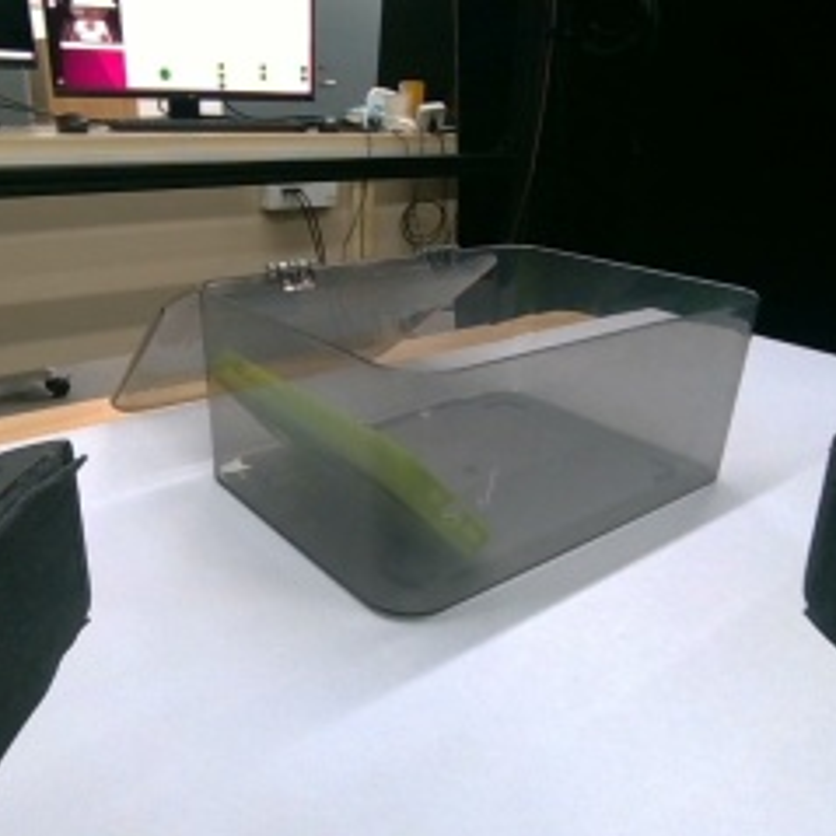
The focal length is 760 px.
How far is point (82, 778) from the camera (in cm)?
21.3
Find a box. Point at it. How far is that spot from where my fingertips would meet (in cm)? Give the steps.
Where the fingertips would meet: pixel (436, 463), depth: about 11.2 cm
Box: pixel (473, 393), depth: about 25.5 cm
Forward = object depth - fingertip depth = 25.5 - 11.2 = 14.3 cm
Right of the fingertips: about 2.6 cm
Down from the fingertips: about -1.5 cm
Total distance = sqrt(forward^2 + right^2 + down^2) = sqrt(14.3^2 + 2.6^2 + (-1.5)^2) = 14.6 cm
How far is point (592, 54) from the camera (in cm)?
150.3
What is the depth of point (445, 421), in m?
0.25
